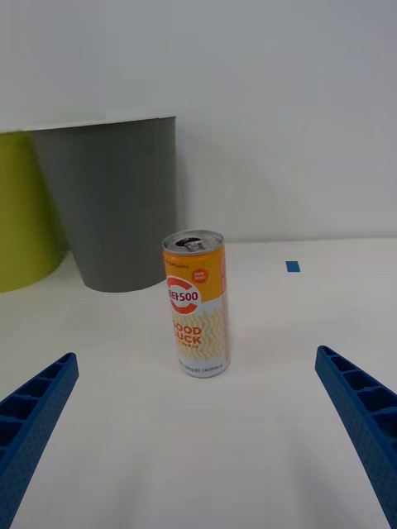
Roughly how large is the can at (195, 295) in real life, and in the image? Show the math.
Physical size ≈ 13.5 cm
Edge pixels: (192, 231), (200, 377)
Size in pixels = sqrt((200 - 192)^2 + (377 - 231)^2) = 146 px
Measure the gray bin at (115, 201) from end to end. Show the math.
Physical size ≈ 22.3 cm
Edge pixels: (102, 123), (117, 291)
Size in pixels = sqrt((117 - 102)^2 + (291 - 123)^2) = 169 px
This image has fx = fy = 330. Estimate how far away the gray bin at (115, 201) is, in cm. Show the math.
Depth = focal length * physical size / size in pixels = 330 * 22.3 / 169 = 43.5 cm
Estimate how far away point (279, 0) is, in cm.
44.5
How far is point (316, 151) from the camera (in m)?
0.526
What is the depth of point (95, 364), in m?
0.336
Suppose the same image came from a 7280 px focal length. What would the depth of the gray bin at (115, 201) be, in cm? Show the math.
Depth = focal length * physical size / size in pixels = 7280 * 22.3 / 169 = 960.6 cm
